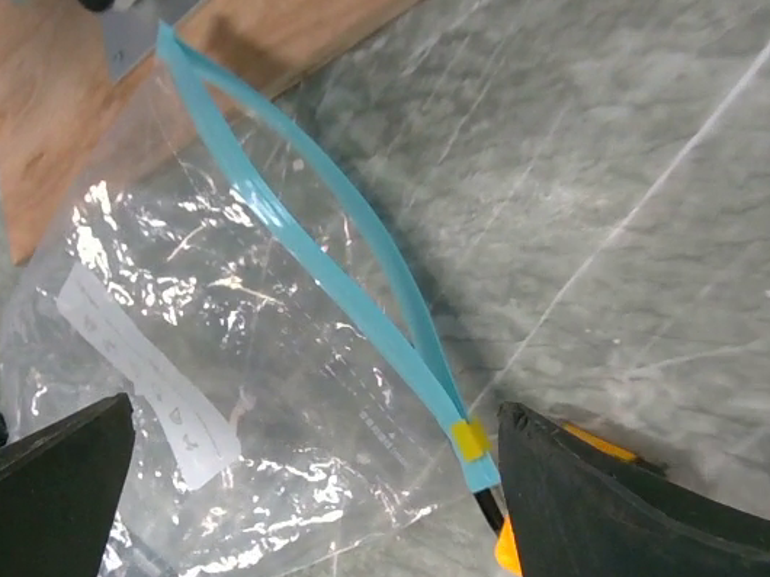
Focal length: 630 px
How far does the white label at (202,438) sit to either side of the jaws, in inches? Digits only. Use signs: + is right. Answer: -2.4
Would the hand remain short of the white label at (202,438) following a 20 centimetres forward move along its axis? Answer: No
